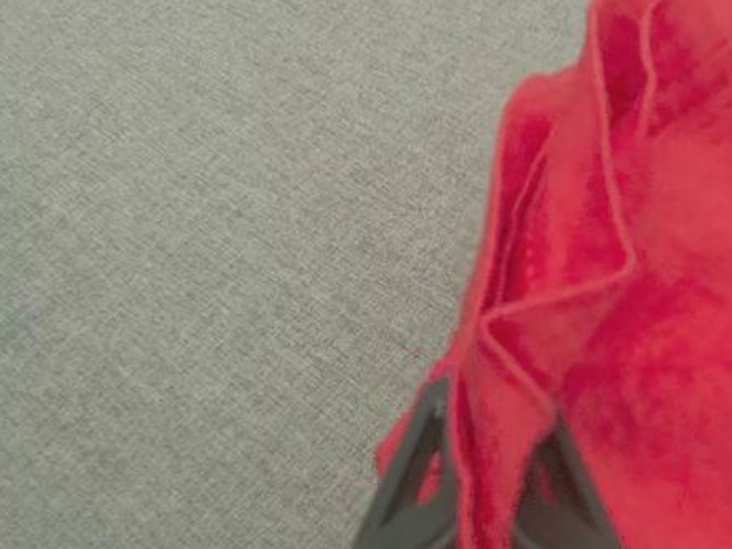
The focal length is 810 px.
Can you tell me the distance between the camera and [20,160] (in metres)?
0.257

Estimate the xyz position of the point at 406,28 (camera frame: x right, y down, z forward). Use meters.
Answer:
(0.013, -0.078, 0.265)

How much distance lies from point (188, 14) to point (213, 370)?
14.7 centimetres

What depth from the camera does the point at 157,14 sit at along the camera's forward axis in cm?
29.3

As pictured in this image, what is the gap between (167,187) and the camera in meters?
0.237

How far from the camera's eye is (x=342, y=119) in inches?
9.51

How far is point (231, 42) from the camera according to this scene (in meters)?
0.275

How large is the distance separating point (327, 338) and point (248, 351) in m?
0.019

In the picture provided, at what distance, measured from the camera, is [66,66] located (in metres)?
0.282

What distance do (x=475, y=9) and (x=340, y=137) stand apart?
0.228 ft

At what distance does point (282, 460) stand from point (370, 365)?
0.029 meters

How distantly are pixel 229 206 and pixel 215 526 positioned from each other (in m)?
0.090

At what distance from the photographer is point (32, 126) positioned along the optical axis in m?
0.266

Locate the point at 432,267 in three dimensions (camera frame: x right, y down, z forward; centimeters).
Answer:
(1.7, -0.1, 20.1)

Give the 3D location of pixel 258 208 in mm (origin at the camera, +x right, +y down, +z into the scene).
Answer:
(-28, -17, 225)

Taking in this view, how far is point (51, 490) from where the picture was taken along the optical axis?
0.613ft

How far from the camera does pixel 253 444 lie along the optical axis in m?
0.181
